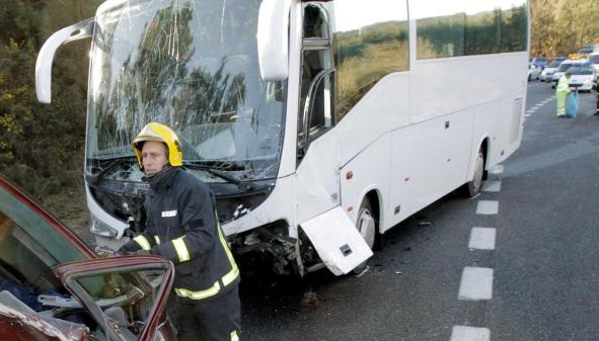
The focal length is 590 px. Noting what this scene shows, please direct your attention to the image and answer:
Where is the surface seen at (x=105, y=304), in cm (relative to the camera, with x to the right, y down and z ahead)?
(-83, 58, 255)

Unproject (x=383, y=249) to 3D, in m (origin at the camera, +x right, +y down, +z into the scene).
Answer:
(0.95, 0.90, 6.69)

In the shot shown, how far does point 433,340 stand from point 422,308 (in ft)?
1.99

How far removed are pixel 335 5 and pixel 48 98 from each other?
2.49 m

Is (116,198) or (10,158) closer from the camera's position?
(116,198)

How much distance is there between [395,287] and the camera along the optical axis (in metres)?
5.53

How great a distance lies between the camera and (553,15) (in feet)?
197

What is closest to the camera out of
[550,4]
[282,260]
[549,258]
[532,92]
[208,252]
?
[208,252]

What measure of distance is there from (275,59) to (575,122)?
17.2 meters

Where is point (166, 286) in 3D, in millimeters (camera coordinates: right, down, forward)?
(-503, 441, 2238)

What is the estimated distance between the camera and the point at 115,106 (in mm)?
4855

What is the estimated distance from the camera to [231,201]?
171 inches

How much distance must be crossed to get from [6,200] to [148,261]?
2.29ft

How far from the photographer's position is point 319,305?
5179 mm

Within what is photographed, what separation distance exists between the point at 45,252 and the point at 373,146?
3.65 m

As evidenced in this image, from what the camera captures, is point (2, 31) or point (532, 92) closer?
point (2, 31)

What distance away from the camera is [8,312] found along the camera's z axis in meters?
1.68

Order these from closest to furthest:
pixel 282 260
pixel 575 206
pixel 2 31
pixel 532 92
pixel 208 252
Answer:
pixel 208 252
pixel 282 260
pixel 575 206
pixel 2 31
pixel 532 92

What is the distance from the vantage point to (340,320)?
486 centimetres

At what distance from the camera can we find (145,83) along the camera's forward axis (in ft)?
15.6

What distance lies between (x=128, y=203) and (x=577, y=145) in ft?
40.4

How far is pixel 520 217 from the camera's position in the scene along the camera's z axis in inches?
308
